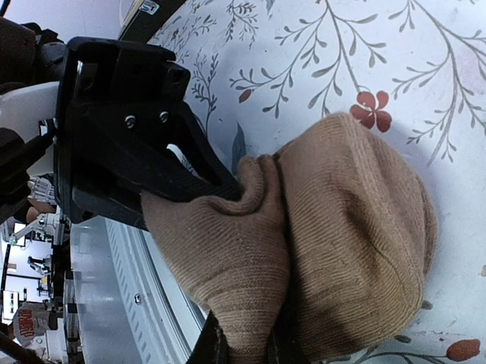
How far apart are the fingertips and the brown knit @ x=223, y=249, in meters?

Approximately 0.037 meters.

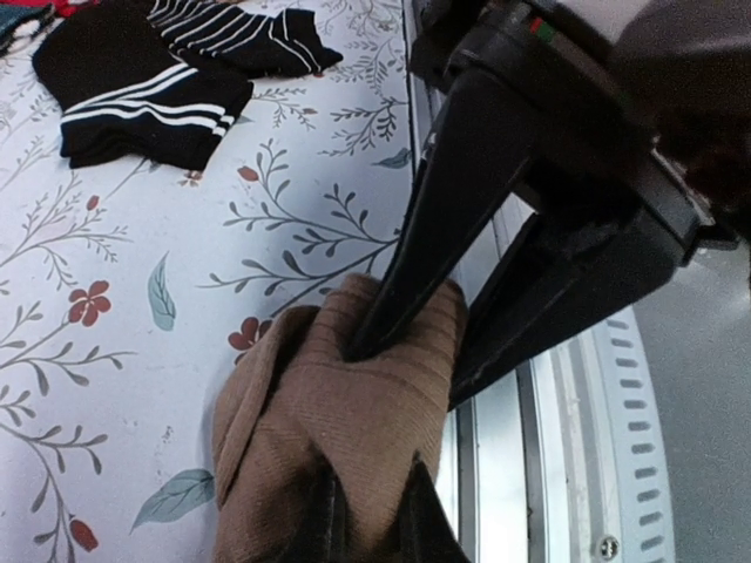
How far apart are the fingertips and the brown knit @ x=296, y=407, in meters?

Approximately 0.028 meters.

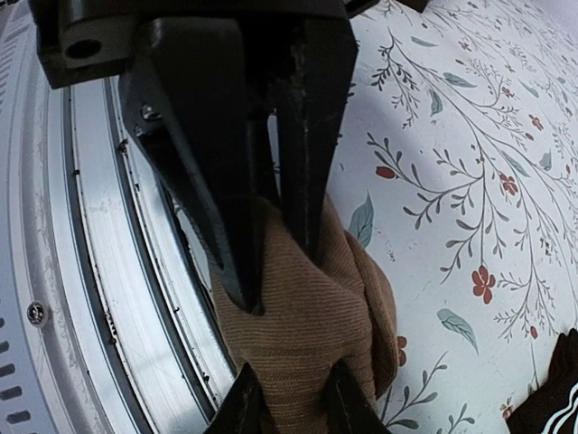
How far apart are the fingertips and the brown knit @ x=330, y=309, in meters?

Approximately 0.030 meters.

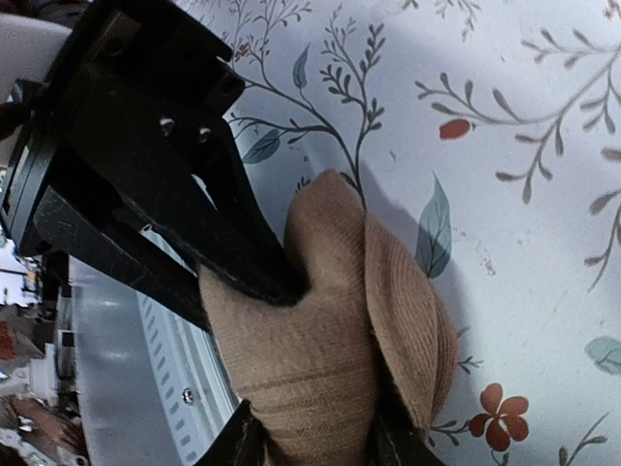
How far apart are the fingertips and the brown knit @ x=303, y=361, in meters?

Approximately 0.032 meters.

